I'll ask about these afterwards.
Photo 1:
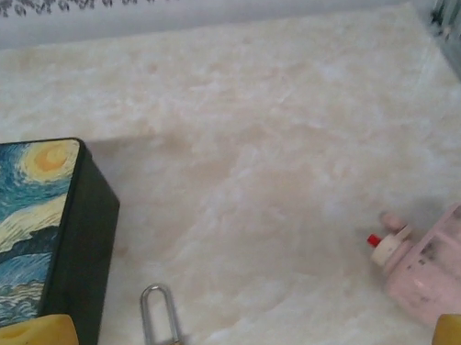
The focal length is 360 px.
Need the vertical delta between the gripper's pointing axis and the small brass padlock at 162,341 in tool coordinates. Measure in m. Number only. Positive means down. +0.152
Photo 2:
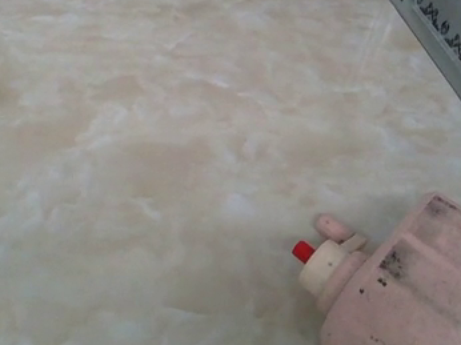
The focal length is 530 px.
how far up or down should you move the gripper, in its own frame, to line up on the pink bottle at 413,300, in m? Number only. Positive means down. +0.088
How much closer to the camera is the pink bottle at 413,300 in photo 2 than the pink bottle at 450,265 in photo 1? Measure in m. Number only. 0.038
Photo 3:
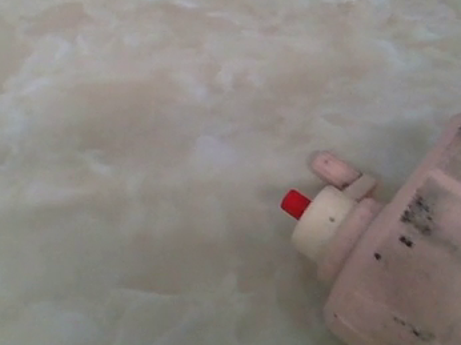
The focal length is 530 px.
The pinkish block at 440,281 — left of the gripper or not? no
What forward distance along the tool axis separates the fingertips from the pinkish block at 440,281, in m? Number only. 0.038
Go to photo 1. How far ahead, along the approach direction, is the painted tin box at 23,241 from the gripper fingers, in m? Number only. 0.135
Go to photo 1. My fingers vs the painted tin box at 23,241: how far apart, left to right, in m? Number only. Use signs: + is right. -0.153
